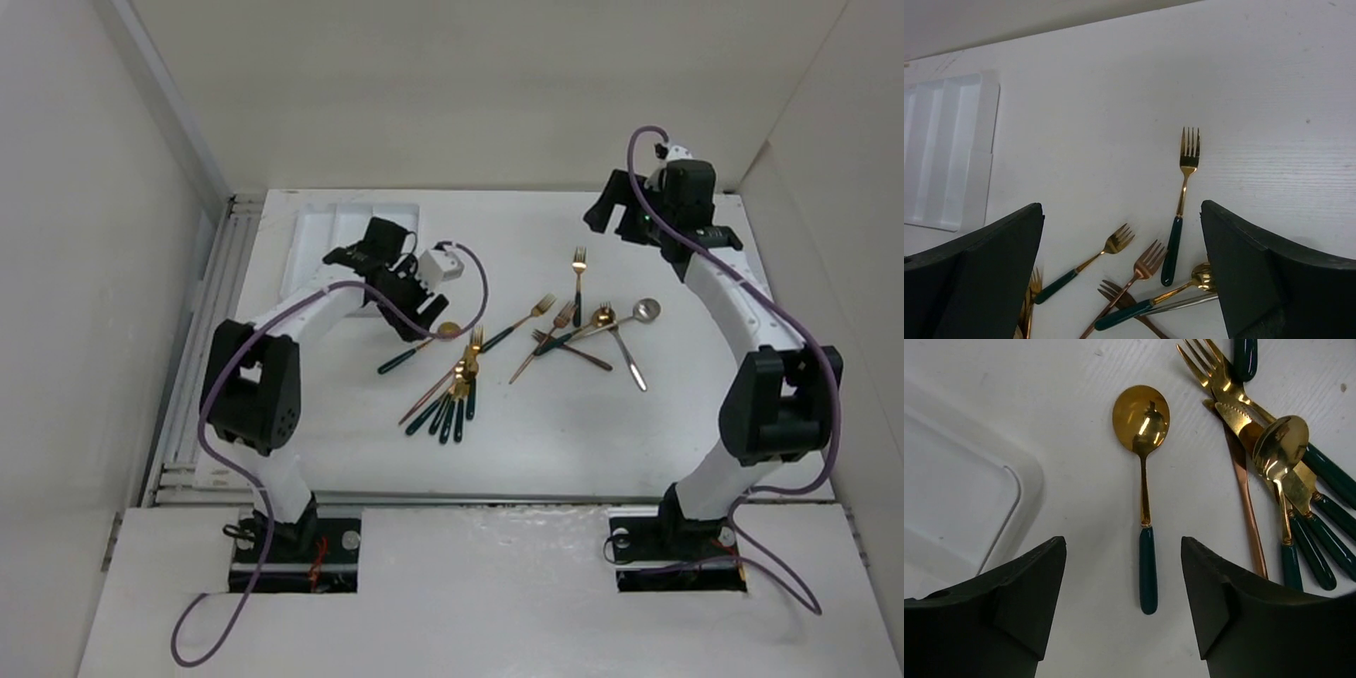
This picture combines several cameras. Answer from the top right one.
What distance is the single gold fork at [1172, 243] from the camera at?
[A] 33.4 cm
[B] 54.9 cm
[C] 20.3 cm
A
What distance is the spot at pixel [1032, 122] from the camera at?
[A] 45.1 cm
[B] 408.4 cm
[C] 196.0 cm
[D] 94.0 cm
A
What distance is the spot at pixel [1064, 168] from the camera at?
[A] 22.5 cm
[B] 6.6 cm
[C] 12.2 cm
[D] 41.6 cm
D
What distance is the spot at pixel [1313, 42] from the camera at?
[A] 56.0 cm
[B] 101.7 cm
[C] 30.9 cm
C
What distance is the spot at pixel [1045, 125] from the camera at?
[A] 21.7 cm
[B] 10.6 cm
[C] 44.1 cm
C
